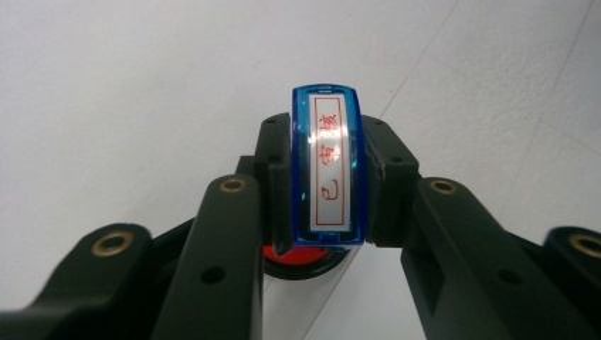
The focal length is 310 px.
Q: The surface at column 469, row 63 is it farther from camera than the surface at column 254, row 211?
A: Yes.
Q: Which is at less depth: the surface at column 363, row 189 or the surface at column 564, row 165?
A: The surface at column 363, row 189.
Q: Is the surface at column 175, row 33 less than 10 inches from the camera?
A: Yes.
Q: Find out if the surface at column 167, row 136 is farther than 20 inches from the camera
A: No.
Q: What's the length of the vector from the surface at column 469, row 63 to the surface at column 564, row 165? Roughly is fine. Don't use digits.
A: Four inches.
